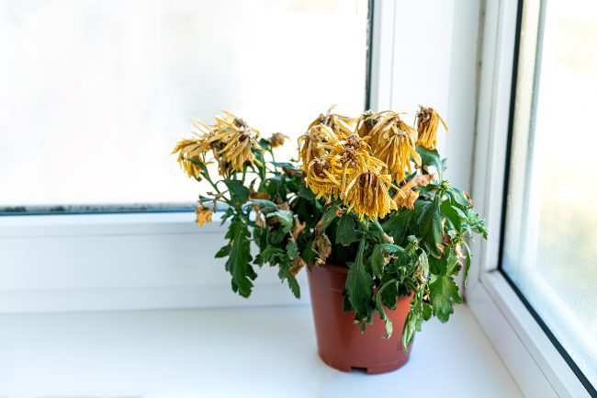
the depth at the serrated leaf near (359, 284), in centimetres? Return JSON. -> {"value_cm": 108.9}
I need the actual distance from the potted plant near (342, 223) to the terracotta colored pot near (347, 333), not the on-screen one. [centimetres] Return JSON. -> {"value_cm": 16.6}
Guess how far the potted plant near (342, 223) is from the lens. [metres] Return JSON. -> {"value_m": 1.070}
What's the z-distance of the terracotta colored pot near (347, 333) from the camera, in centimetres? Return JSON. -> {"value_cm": 118.2}
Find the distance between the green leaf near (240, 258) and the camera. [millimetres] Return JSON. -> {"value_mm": 1190}
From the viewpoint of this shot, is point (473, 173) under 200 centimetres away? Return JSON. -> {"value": true}
